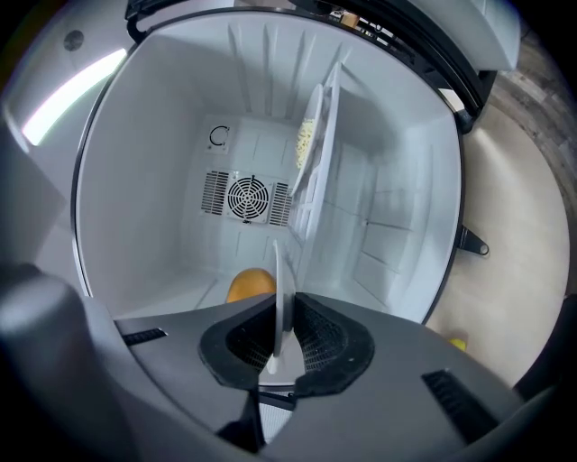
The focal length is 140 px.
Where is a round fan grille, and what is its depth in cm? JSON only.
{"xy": [247, 195], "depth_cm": 24.7}
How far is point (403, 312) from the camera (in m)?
0.141
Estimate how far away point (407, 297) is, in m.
0.142
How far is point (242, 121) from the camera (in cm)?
22.5
